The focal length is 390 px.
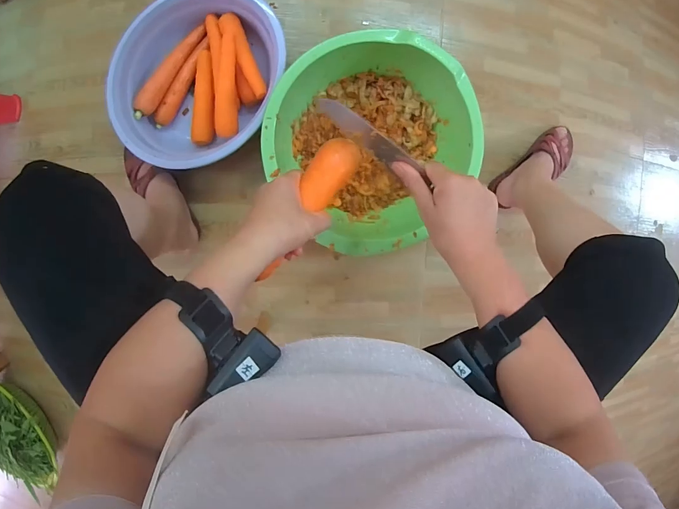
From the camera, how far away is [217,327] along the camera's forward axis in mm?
284

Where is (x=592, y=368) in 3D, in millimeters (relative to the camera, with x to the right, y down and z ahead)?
(284, 137, 357)

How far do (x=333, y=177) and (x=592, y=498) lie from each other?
35.5cm

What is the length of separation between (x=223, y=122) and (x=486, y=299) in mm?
476

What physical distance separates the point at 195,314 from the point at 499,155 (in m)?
0.662

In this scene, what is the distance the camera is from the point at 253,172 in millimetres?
654

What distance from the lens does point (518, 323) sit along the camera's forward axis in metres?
0.320

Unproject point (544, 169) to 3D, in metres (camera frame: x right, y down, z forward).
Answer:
(0.375, -0.160, 0.625)

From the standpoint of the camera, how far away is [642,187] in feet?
2.492

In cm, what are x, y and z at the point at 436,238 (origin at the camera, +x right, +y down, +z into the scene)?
(9.2, -1.5, 35.7)

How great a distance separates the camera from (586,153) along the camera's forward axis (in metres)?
0.723

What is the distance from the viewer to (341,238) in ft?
1.860

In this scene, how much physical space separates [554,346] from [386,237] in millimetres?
325

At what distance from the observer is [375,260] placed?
0.723 m

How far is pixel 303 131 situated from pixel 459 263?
1.337 feet

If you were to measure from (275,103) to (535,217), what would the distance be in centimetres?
44.0

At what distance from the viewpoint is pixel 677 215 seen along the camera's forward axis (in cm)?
79.5

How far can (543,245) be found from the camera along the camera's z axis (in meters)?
0.509
